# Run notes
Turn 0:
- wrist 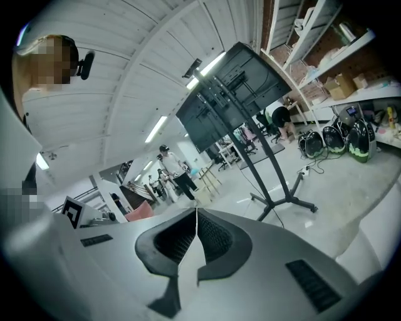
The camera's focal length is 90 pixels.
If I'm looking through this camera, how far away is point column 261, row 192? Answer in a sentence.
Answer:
The camera sees point column 261, row 192 at a depth of 1.25 metres.
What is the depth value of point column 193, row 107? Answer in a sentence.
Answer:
Seen from the camera, point column 193, row 107 lies at a depth of 1.07 metres.
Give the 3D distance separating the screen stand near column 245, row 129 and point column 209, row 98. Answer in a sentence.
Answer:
The Euclidean distance from the screen stand near column 245, row 129 to point column 209, row 98 measures 2.84 metres.
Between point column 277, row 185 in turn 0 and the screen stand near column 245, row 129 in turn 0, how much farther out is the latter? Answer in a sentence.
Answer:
The depth gap between point column 277, row 185 in turn 0 and the farther screen stand near column 245, row 129 in turn 0 is 1.97 metres.
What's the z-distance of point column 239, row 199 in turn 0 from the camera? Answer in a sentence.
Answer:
The depth of point column 239, row 199 in turn 0 is 1.50 metres.
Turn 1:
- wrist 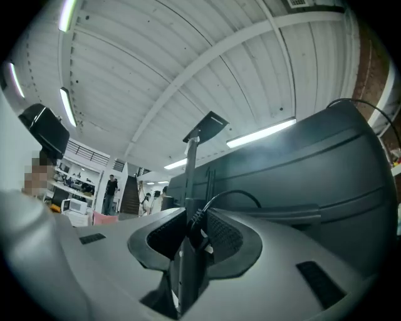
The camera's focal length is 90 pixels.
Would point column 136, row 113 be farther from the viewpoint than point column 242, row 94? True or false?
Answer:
True.
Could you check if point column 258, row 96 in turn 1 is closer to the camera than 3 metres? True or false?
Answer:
True.
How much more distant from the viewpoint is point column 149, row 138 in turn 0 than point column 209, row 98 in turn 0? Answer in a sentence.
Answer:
The depth of point column 149, row 138 in turn 0 exceeds that of point column 209, row 98 in turn 0 by 2.19 metres.
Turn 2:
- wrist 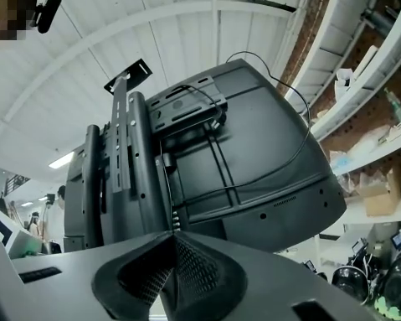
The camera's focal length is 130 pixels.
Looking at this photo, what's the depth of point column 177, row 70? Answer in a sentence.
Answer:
The z-distance from the camera to point column 177, row 70 is 1.56 metres.
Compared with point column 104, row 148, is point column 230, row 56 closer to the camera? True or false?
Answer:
False.
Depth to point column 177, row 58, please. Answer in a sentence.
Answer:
In this image, the depth of point column 177, row 58 is roughly 1.40 metres.
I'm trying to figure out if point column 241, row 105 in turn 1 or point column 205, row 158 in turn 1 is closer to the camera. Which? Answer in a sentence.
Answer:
Between point column 241, row 105 in turn 1 and point column 205, row 158 in turn 1, the one closer to the camera is point column 241, row 105 in turn 1.
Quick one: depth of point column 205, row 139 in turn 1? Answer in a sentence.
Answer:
From where the picture was taken, point column 205, row 139 in turn 1 is about 0.53 metres away.
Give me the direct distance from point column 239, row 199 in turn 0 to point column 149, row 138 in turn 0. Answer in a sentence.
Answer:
The segment joining point column 239, row 199 in turn 0 and point column 149, row 138 in turn 0 has a length of 3.17 metres.
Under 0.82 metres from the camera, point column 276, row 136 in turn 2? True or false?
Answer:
True.
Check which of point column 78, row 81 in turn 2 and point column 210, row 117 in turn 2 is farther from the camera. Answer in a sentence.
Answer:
Of the two, point column 78, row 81 in turn 2 and point column 210, row 117 in turn 2, the farther is point column 78, row 81 in turn 2.
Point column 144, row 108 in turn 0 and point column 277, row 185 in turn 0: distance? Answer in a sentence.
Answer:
In the real scene, point column 144, row 108 in turn 0 and point column 277, row 185 in turn 0 are separated by 3.29 metres, point to point.
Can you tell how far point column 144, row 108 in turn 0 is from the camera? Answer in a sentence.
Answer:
Point column 144, row 108 in turn 0 sits 2.15 metres from the camera.
